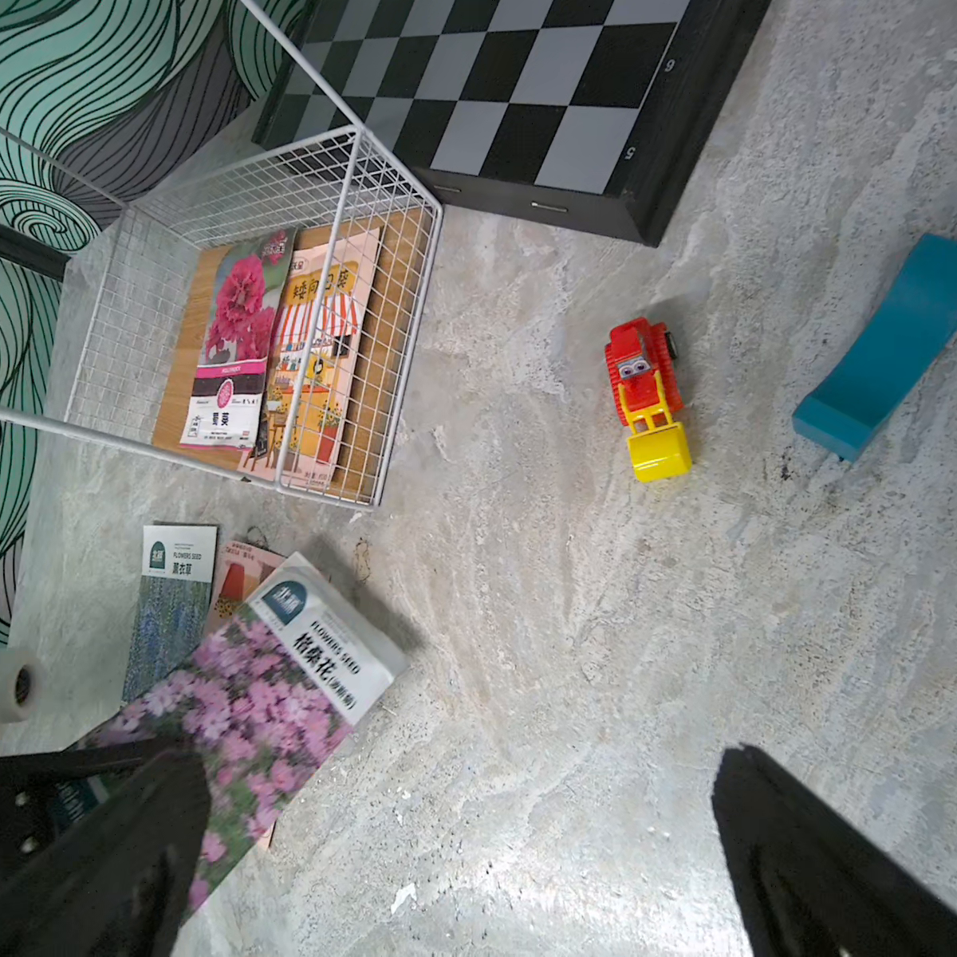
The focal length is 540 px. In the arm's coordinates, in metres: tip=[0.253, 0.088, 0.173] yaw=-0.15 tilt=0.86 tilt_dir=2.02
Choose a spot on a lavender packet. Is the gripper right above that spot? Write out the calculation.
Lavender packet: pixel (167, 604)
Spot straight below the gripper: (664, 671)
Offset right in the image ≈ -0.406 m
Offset up in the image ≈ 0.022 m
Image right, in the arm's axes = (cos(yaw), sin(yaw)) = (cos(-0.15), sin(-0.15)) = (0.989, -0.149)
Image up, in the arm's axes = (-sin(yaw), cos(yaw)) = (0.149, 0.989)
Move = offset right × image right + offset up × image up = -0.406 × (0.989, -0.149) + 0.022 × (0.149, 0.989) = (-0.398, 0.082) m
Goal = tip + move = (0.253, 0.088) + (-0.398, 0.082) = (-0.145, 0.170) m
Length of the move = √((-0.398)² + 0.082²) = 0.406 m
Lined up (within 0.02 m)? 0.406 ≥ 0.02, so no
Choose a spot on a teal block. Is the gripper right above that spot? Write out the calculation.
Teal block: pixel (897, 348)
Spot straight below the gripper: (664, 671)
Offset right in the image ≈ 0.096 m
Offset up in the image ≈ 0.119 m
Image right, in the arm's axes = (cos(yaw), sin(yaw)) = (cos(-0.15), sin(-0.15)) = (0.989, -0.149)
Image up, in the arm's axes = (-sin(yaw), cos(yaw)) = (0.149, 0.989)
Move = offset right × image right + offset up × image up = 0.096 × (0.989, -0.149) + 0.119 × (0.149, 0.989) = (0.113, 0.103) m
Goal = tip + move = (0.253, 0.088) + (0.113, 0.103) = (0.366, 0.191) m
Length of the move = √(0.113² + 0.103²) = 0.153 m
Lined up (within 0.02 m)? 0.153 ≥ 0.02, so no
